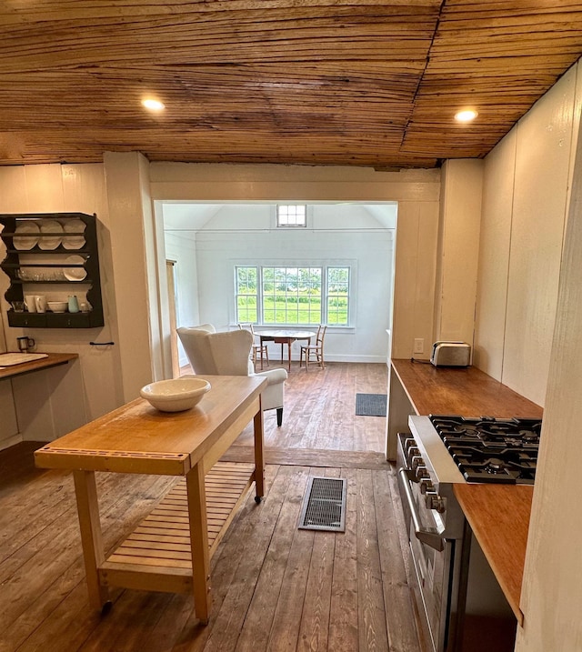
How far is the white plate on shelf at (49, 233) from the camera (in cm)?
289.1
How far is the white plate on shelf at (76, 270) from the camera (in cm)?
290.4
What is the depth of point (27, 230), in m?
2.90
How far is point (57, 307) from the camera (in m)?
2.88
